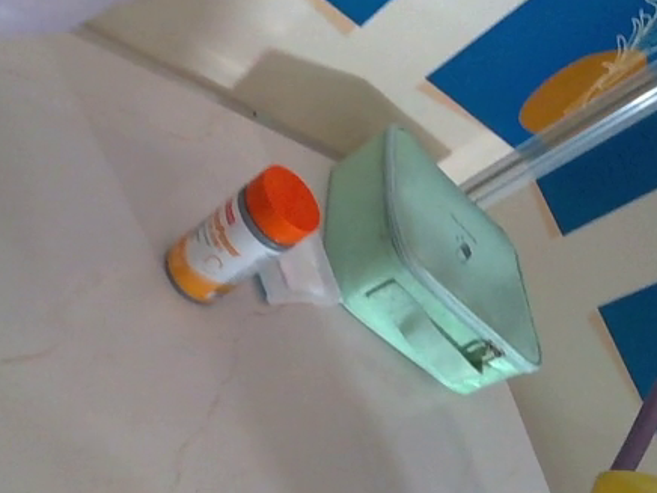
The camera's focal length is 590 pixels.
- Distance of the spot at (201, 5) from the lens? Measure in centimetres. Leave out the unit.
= 53.5
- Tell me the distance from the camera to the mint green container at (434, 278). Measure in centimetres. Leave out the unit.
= 53.8
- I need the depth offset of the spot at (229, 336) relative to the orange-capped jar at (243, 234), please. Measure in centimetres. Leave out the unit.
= 5.8
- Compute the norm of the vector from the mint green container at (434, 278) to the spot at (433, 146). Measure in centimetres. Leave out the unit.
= 34.2
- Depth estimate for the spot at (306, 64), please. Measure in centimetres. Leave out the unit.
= 63.4
